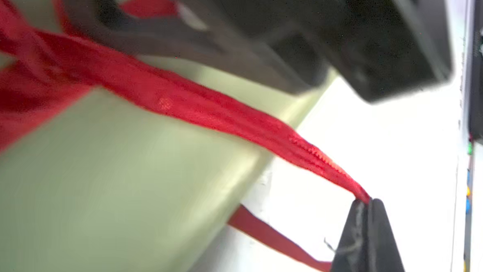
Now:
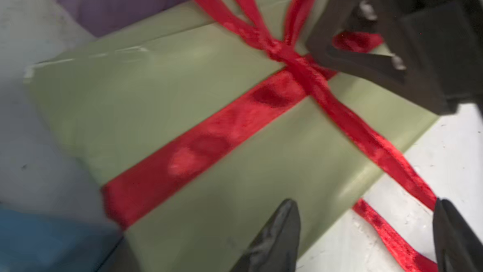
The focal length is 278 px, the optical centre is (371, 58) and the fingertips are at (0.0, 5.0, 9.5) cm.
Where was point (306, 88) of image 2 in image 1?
[86, 74]
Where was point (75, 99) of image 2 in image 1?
out of view
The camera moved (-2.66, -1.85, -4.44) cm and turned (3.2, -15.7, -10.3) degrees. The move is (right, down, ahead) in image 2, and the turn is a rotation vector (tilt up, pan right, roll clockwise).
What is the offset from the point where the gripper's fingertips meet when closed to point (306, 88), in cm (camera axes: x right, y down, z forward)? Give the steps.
In image 1: (86, 74)
Lens distortion: small
Corrected for the turn = (86, 74) rotated by (-3.2, 15.7, 10.3) degrees = (210, 50)
Parallax in x = 210 − 306 = -96 px
Pixels from centre = 210 − 371 = -161 px
Depth = (focal length × move right − pixels from centre × move ahead) / parallax = (278 × (-2.66) − (-161) × (-4.44)) / (-96) = (-739.48 − 714.84) / (-96) = -1454.32 / (-96) = 15.1 cm
Right of the camera = (x − centre x) × depth / focal length = (306 − 371) × 15.1 / 278 = -3.5 cm
Down from the camera = (y − centre y) × depth / focal length = (88 − 58) × 15.1 / 278 = 1.6 cm
Offset = (right, down, depth) − fingertips = (-3.5, 1.6, 15.1) − (0.0, 5.0, 9.5) = (-3.5, -3.4, 5.6) cm
If I closed now, would that point be between the fingertips? no
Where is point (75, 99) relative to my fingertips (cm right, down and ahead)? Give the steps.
In image 1: out of view, so can't triangulate
Depth by eye ≈ 11.4 cm
Right of the camera = (x − centre x) × depth / focal length = (75 − 371) × 11.4 / 278 = -12.1 cm
Down from the camera = (y − centre y) × depth / focal length = (99 − 58) × 11.4 / 278 = 1.7 cm
Offset = (right, down, depth) − fingertips = (-12.1, 1.7, 11.4) − (0.0, 5.0, 9.5) = (-12.1, -3.3, 1.9) cm
If I closed now, would that point be between the fingertips? no
